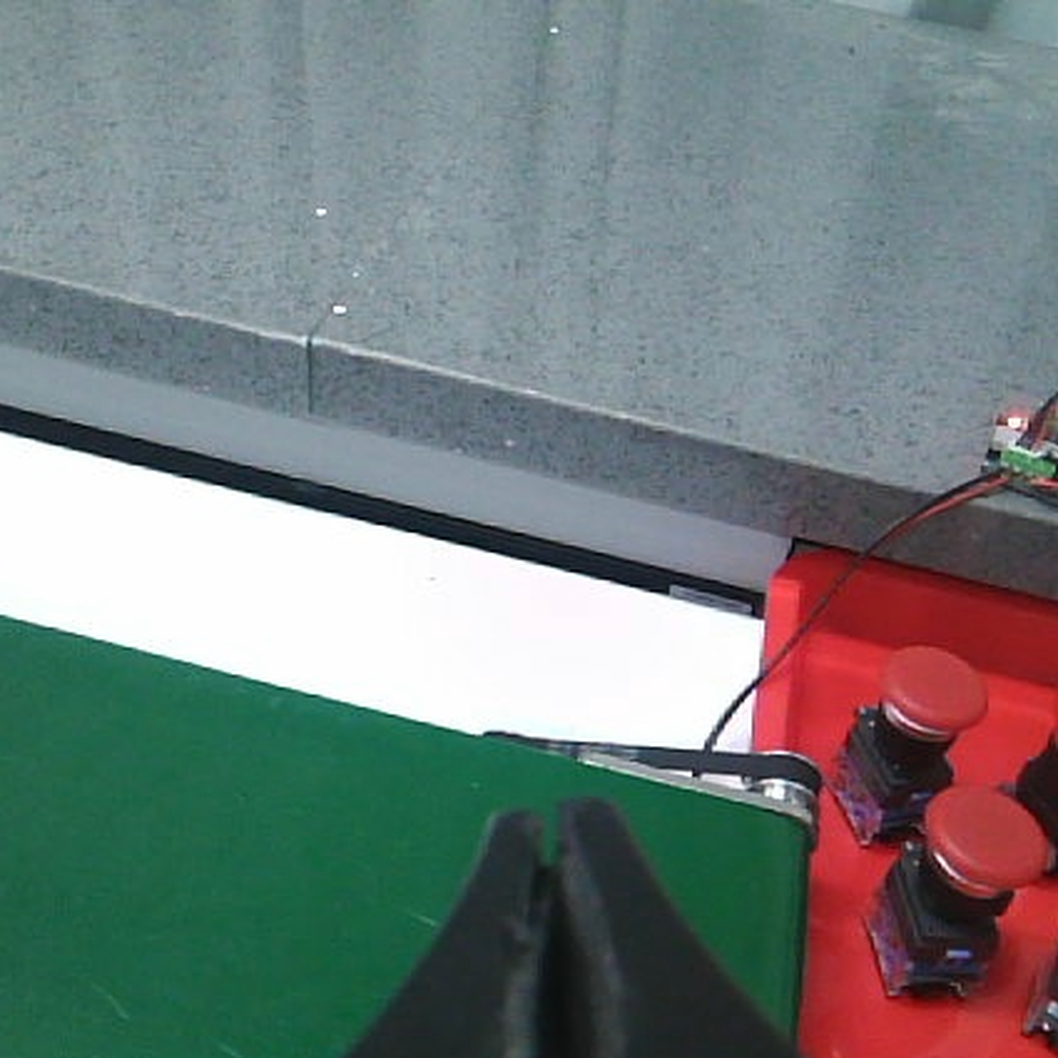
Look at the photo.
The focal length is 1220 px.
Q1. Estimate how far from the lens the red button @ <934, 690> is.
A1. 0.428 m

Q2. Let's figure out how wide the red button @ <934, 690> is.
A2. 0.035 m

